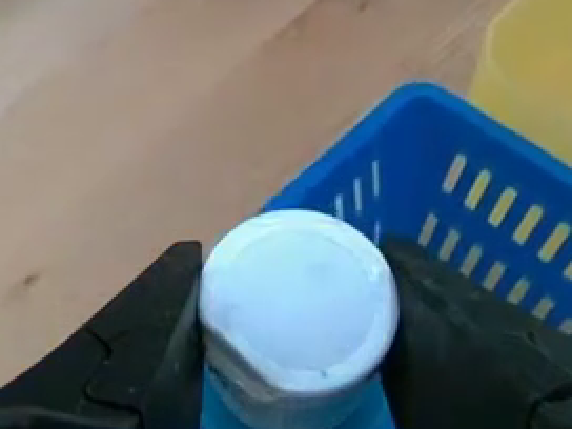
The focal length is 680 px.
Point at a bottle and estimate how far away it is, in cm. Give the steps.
Pixel: (295, 276)
Edges: (207, 361), (377, 366)
Span in pixels = sqrt((377 - 207)**2 + (366 - 361)**2) = 170 px
Physical span ~ 2.2 cm
Distance = focal length * physical span / span in pixels = 680 * 2.2 / 170 = 8.8 cm
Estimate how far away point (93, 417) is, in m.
0.057
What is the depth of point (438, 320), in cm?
7.8
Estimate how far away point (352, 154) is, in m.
0.153
